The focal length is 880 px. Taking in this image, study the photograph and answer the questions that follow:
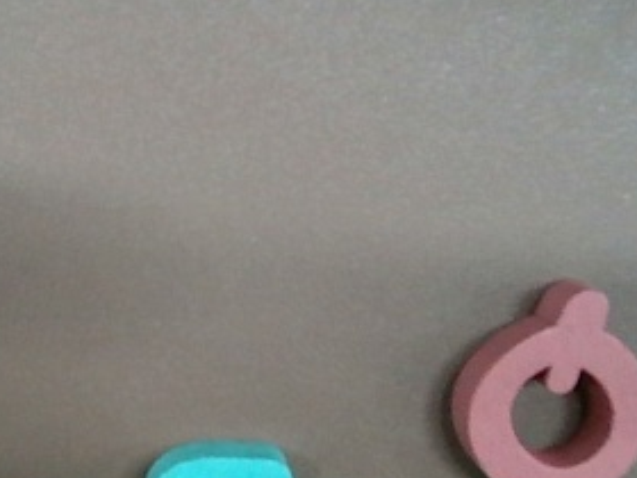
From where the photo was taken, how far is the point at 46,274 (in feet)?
0.477

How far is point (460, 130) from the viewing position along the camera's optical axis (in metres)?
0.155

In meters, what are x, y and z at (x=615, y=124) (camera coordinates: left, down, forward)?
(-0.050, -0.020, 0.160)

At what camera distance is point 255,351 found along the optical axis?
0.507ft

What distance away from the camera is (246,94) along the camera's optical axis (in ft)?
0.482

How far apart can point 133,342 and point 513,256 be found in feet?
0.222

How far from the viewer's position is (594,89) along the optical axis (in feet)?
0.520

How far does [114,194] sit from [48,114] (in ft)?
0.056

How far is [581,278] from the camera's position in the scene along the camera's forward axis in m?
0.164

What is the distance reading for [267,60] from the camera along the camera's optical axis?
147 millimetres

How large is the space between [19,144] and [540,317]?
94 mm

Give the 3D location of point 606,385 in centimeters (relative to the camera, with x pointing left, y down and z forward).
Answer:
(-4.8, 2.5, 15.9)

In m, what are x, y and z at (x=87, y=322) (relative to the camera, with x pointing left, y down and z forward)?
(0.040, 0.014, 0.148)

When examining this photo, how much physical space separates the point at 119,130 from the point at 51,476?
6.2cm

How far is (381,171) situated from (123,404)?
6.0 cm

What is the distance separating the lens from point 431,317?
160 millimetres

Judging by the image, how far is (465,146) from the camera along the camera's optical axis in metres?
0.156

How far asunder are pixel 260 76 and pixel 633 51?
6.4 centimetres
